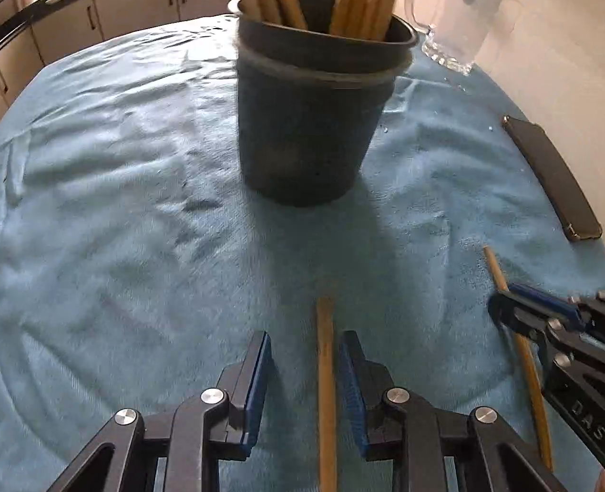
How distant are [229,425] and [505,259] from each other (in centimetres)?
19.4

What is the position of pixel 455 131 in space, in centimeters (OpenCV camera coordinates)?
(13.9, -10.6, 22.8)

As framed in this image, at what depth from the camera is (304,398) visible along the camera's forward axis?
0.12 m

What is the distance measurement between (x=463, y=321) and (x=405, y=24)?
16.0 cm

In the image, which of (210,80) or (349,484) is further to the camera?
(210,80)

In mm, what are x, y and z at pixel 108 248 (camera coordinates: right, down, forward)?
(-111, 0, 142)

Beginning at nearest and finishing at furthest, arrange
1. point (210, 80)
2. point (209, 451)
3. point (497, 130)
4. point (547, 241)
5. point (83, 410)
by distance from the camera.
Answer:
1. point (209, 451)
2. point (83, 410)
3. point (547, 241)
4. point (210, 80)
5. point (497, 130)

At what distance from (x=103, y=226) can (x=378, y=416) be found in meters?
0.17

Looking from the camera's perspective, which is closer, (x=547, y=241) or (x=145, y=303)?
(x=145, y=303)

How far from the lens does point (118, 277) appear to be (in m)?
0.14

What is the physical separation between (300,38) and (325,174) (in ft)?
0.25

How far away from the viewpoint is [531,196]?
8.13 inches

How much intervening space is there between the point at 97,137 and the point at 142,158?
64mm

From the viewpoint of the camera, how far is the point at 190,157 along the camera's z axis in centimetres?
17.8

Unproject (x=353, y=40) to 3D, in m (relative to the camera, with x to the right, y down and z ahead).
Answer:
(0.017, -0.069, 0.079)

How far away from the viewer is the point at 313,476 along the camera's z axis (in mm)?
100

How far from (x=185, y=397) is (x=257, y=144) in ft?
0.41

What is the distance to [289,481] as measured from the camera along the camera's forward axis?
0.322 ft

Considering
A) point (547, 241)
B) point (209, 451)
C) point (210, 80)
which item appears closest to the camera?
point (209, 451)

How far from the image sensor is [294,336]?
13.3cm

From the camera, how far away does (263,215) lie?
163 mm

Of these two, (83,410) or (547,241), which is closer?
(83,410)

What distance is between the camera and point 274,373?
0.404 feet
